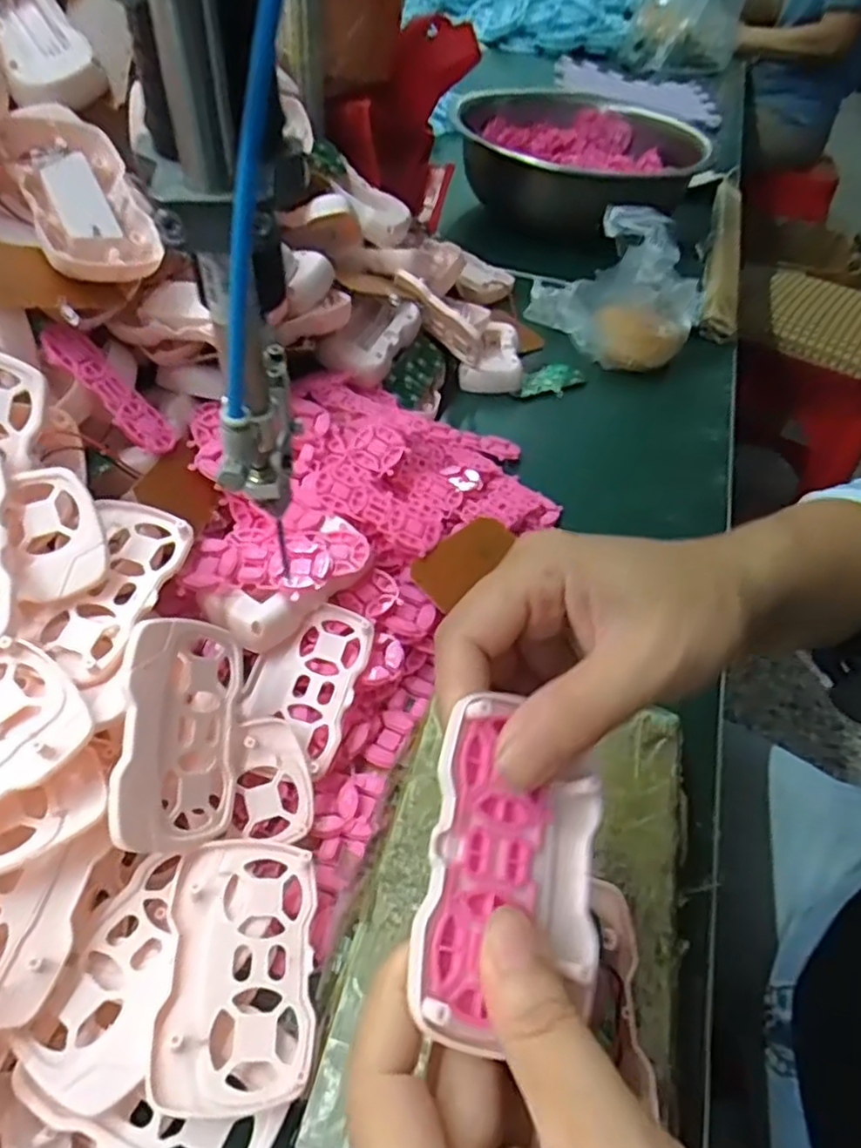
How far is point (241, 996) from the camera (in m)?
0.247
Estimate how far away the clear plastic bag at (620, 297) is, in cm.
59.4
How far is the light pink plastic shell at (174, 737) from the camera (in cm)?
27.8
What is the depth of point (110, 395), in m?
0.340
